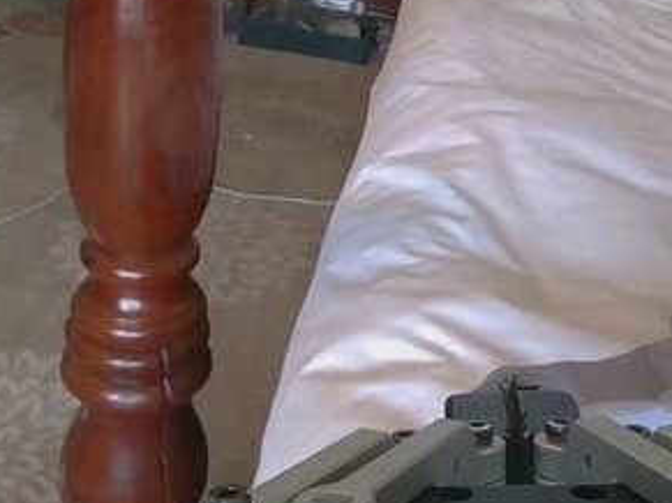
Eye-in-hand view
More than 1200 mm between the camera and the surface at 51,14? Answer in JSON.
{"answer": true}
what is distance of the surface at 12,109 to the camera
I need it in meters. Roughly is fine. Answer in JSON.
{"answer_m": 2.20}
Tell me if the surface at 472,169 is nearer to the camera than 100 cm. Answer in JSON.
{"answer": true}
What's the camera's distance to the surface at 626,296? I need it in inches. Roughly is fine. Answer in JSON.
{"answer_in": 19}
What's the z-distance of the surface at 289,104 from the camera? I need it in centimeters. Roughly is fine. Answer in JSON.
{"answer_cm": 246}
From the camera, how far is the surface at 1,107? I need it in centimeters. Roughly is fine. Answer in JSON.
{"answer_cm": 220}
